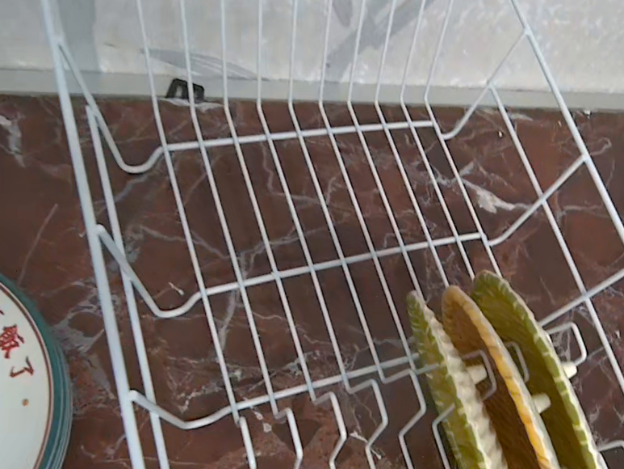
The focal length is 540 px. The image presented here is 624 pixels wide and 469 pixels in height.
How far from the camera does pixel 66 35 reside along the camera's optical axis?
481mm

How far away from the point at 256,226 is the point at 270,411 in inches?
5.40

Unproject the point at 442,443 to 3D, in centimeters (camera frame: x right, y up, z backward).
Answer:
(9.8, -14.5, -37.9)

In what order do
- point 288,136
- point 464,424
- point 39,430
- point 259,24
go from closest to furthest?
1. point 464,424
2. point 39,430
3. point 259,24
4. point 288,136

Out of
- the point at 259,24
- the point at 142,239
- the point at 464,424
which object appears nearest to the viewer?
the point at 464,424

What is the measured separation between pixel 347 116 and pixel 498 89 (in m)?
0.180

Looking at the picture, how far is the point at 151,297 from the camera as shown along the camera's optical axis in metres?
0.401

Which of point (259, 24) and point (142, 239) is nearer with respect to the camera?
point (142, 239)

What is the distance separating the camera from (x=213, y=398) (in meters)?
0.373

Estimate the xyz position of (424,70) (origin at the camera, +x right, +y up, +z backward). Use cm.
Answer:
(11.6, 14.9, -55.5)

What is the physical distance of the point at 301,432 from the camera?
0.370m

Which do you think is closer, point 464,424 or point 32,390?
point 464,424

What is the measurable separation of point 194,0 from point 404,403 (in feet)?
1.083

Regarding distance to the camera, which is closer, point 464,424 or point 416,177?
point 464,424

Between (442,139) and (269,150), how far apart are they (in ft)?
0.542

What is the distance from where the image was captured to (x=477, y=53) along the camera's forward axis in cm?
55.7

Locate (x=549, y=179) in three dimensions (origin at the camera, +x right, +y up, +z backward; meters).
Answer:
(0.240, 0.051, -0.526)

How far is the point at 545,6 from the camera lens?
525 mm

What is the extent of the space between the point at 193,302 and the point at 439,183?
238 mm

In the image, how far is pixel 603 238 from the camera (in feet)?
1.650

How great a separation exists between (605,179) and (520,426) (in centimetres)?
39.0

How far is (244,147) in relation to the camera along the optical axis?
47.9 centimetres

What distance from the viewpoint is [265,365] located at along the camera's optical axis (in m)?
0.390
